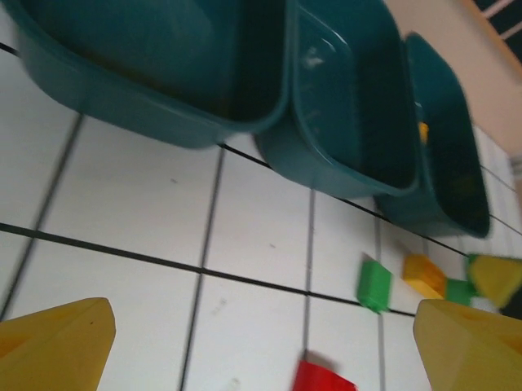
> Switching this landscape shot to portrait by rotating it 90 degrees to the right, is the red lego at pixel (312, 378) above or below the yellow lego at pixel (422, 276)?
Above
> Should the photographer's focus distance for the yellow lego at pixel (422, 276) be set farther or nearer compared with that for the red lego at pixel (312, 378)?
Farther
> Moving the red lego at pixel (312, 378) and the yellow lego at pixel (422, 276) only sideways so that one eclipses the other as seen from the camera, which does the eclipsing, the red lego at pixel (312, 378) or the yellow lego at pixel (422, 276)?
The red lego
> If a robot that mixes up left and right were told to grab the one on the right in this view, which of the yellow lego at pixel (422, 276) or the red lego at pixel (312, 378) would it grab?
The red lego
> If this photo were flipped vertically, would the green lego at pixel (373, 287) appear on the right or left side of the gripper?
Right
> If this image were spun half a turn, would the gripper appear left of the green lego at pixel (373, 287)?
No
